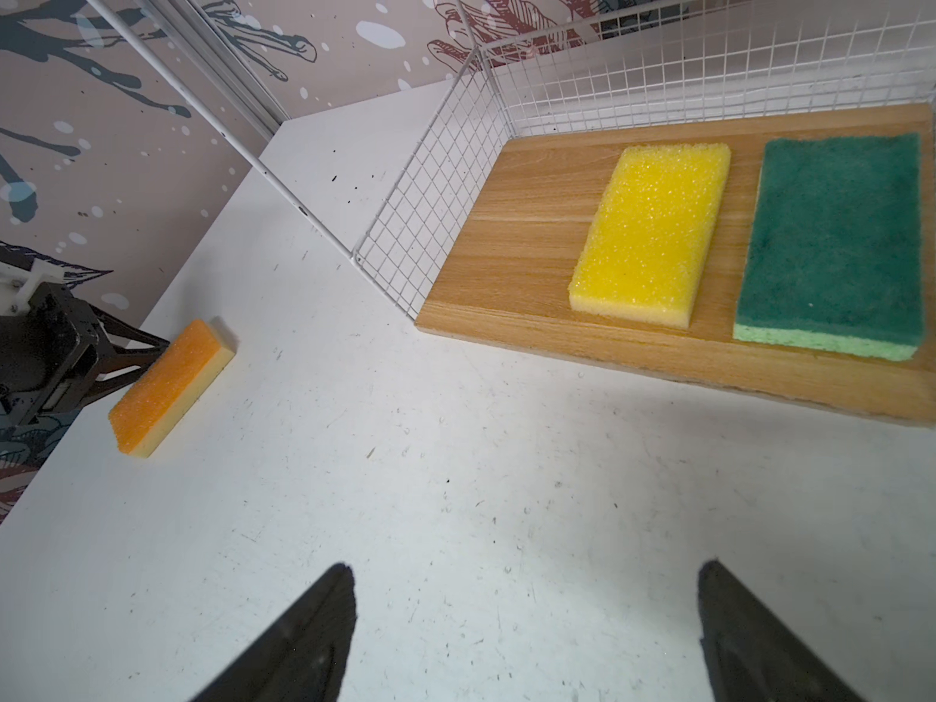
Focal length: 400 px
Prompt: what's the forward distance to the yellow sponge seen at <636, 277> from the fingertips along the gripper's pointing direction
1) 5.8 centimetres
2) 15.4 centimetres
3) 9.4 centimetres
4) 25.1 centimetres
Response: 2

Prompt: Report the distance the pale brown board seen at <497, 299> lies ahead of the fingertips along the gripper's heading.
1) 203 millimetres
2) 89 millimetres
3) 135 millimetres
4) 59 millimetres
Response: 1

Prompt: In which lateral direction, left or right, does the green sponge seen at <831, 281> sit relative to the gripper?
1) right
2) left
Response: 1

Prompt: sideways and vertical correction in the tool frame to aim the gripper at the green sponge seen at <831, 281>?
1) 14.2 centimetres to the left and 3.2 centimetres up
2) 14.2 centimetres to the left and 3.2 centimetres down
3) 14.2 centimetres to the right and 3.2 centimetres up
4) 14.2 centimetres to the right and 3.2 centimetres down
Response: 3

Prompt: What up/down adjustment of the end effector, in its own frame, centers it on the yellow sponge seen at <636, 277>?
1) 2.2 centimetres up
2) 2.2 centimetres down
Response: 1

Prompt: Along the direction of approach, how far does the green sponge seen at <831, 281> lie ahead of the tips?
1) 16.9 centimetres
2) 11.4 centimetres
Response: 2

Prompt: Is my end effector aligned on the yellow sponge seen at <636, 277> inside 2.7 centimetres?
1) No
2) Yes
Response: 1

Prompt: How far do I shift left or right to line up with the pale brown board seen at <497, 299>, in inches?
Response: 0.6 inches to the left

